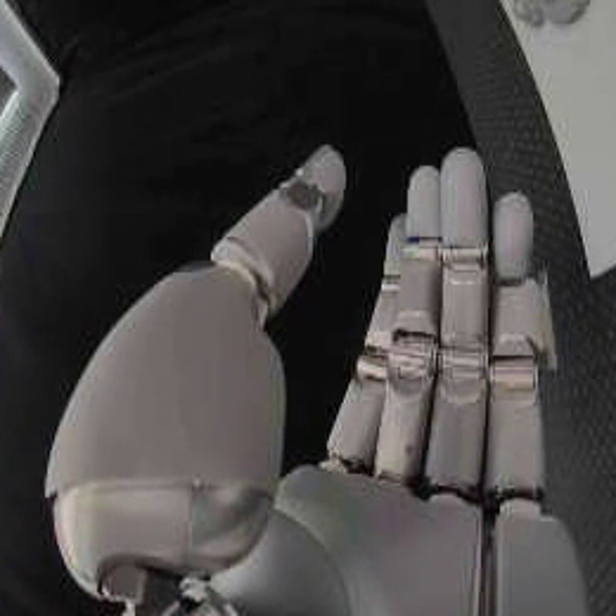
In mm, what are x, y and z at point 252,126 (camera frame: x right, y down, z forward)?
(-177, -456, 944)

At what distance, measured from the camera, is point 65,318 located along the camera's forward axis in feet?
3.038

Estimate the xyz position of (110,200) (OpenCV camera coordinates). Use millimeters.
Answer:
(-705, -299, 995)

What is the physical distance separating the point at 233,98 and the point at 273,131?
0.211 meters

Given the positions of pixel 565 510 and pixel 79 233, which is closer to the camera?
pixel 565 510

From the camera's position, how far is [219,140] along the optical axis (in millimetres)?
956

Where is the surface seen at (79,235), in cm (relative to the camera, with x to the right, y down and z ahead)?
(-83.6, -20.1, 99.3)

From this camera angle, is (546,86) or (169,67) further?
(169,67)

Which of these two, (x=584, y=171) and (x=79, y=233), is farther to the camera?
(x=79, y=233)

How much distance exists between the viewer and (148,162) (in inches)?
39.25

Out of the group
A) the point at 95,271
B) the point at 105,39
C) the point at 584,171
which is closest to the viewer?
the point at 584,171

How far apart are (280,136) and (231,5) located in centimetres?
68.5

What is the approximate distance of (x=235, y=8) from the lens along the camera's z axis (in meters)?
1.101

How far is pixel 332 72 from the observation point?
0.936m

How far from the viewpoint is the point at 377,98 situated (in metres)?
0.885

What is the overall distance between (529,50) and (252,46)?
113.1 centimetres

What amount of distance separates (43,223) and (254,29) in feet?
3.510

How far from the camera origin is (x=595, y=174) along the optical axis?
0.428 ft

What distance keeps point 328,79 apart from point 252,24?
1.404ft

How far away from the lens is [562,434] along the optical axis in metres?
0.188

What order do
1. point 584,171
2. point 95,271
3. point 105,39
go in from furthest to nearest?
point 105,39 > point 95,271 > point 584,171

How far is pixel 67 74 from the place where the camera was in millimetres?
1302

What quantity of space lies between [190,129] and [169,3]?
759 millimetres
